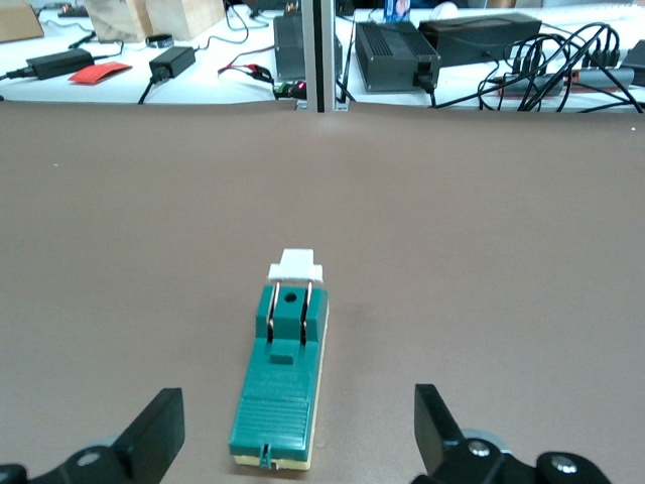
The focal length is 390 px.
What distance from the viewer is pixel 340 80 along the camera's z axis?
2.217ft

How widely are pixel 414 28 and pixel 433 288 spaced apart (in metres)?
0.612

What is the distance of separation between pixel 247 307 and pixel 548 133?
1.511 feet

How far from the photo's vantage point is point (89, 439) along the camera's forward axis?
23.7 cm

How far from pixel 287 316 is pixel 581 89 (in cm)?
66.3

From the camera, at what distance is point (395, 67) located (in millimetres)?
620

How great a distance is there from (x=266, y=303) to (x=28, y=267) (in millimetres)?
251

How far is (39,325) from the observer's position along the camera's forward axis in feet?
0.998

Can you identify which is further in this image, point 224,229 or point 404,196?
point 404,196

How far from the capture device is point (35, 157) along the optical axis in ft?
1.660

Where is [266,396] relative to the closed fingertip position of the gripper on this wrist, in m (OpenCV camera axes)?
(-0.024, 0.024, 0.060)

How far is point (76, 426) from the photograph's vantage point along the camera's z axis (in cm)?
24.4

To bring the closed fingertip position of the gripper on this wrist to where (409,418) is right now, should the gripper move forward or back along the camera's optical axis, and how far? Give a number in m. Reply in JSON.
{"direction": "forward", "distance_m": 0.077}

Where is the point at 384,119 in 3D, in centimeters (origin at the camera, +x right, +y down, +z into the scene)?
(8.4, -18.1, 55.7)

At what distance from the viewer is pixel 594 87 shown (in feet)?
2.048

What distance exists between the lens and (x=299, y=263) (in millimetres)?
279

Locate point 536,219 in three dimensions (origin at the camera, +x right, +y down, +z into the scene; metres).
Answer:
(0.209, -0.027, 0.384)

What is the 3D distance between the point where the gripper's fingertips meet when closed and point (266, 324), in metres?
0.091

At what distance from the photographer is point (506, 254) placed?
34.7 cm

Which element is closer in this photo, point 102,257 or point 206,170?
point 102,257

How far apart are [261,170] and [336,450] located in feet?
1.068

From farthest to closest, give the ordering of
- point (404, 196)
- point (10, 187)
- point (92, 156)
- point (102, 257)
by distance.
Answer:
1. point (92, 156)
2. point (10, 187)
3. point (404, 196)
4. point (102, 257)

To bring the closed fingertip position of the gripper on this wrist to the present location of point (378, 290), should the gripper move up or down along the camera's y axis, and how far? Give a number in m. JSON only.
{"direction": "up", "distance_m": 0.026}

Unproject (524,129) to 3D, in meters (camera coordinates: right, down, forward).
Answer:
(0.270, -0.159, 0.527)

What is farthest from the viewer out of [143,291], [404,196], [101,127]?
[101,127]

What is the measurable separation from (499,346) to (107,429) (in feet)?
0.876

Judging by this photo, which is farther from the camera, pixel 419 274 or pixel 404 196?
pixel 404 196
